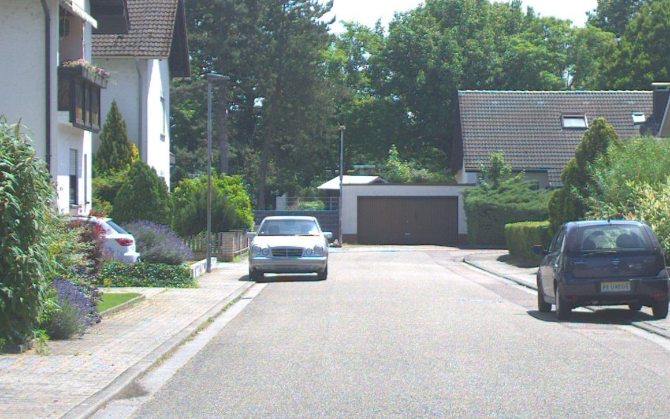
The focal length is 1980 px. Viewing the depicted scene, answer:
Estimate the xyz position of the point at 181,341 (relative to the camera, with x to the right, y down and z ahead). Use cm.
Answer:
(-175, 149, 2262)

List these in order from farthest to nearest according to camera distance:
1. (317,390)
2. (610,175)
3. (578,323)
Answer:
(610,175), (578,323), (317,390)

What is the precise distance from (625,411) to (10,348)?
780cm

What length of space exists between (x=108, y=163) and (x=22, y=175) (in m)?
31.8

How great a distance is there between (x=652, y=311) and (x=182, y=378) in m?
12.6

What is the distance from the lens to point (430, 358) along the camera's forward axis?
1983cm

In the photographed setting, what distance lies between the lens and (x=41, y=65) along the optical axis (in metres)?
44.0

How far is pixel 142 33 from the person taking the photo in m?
64.3

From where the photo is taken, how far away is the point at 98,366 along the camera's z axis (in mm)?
18919

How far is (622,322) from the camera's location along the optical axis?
88.0 ft

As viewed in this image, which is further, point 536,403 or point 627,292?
point 627,292

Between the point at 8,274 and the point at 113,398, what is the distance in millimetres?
4935

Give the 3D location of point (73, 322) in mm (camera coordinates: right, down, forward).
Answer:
(-3014, 1292, 22912)

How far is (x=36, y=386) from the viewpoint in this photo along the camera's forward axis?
1688 cm

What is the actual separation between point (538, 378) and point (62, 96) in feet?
91.2

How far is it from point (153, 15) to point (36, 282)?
4503 cm

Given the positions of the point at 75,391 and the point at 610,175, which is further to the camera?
the point at 610,175

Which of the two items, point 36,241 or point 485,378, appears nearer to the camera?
point 485,378

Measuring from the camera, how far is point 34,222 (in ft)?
69.0

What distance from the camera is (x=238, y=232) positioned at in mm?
59170

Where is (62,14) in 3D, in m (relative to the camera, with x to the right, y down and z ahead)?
(-6.04, -4.29, 44.05)

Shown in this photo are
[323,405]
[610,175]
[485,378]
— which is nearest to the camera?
[323,405]

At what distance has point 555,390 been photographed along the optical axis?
16.5m
